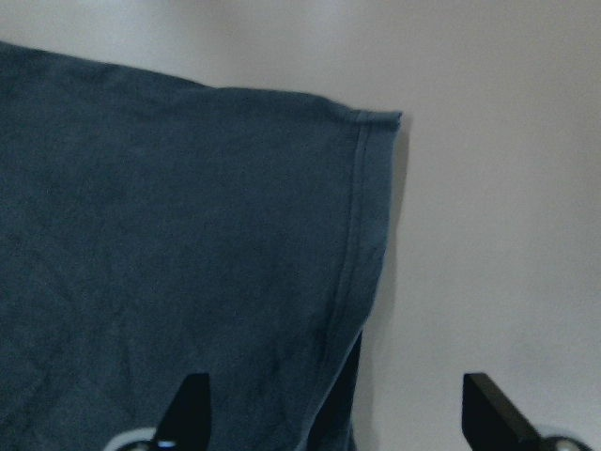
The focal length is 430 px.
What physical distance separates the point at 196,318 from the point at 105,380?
5.1 centimetres

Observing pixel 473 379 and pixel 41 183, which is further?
pixel 41 183

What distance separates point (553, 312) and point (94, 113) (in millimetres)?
275

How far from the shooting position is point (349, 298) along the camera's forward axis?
21.6 centimetres

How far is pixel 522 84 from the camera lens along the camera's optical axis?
10.47 inches

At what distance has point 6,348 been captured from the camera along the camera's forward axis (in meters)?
0.215

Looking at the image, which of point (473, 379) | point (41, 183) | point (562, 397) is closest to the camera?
point (473, 379)

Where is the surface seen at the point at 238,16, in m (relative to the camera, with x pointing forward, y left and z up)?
(0.285, 0.042, 0.136)

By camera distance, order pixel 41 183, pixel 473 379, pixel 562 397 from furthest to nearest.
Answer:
pixel 41 183
pixel 562 397
pixel 473 379

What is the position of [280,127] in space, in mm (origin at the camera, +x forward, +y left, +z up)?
(255, 13, 57)

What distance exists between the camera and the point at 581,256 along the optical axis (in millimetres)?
223

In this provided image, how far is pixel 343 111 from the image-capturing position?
257 millimetres

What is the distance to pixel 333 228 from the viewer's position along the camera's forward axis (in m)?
0.232

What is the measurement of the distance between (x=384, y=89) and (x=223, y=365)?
182 millimetres

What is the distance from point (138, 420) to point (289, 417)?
71 mm

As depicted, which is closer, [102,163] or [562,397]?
[562,397]

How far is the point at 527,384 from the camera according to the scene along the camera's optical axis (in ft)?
0.660

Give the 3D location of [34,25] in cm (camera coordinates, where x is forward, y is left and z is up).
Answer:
(28.8, 17.9, 13.2)

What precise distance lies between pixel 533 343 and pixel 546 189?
8.7 centimetres

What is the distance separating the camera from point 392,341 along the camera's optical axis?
0.210 meters

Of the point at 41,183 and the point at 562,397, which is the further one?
the point at 41,183

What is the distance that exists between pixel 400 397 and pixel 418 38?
0.215 metres

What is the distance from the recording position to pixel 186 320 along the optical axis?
0.216 metres
